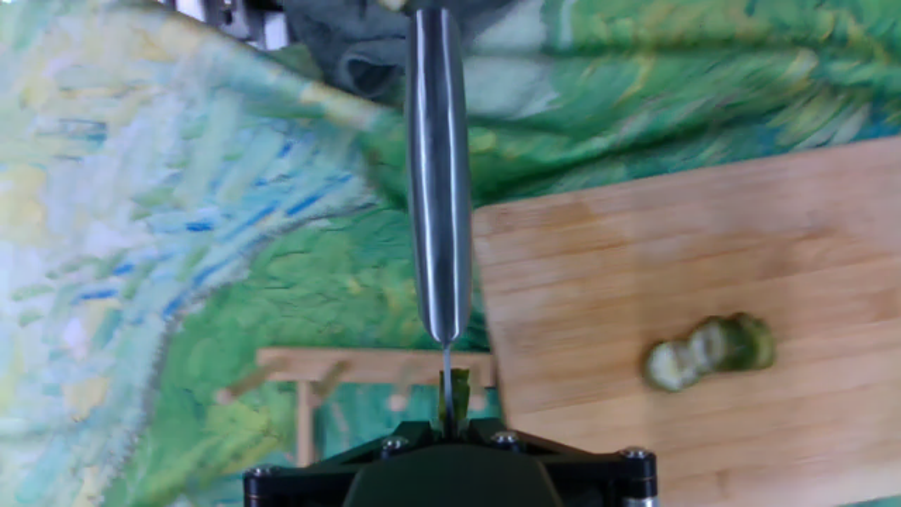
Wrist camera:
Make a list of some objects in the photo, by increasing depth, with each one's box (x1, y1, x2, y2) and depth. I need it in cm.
dark gray cloth: [280, 0, 515, 99], 39.6 cm
green cucumber slice: [717, 318, 757, 372], 40.3 cm
green cucumber slice: [733, 313, 776, 369], 40.4 cm
green cucumber slice: [688, 317, 728, 373], 41.0 cm
green cucumber slice: [645, 341, 702, 392], 41.2 cm
wooden cutting board: [474, 138, 901, 507], 41.7 cm
wooden rack: [217, 348, 496, 466], 42.2 cm
green painted cloth: [0, 0, 901, 507], 43.1 cm

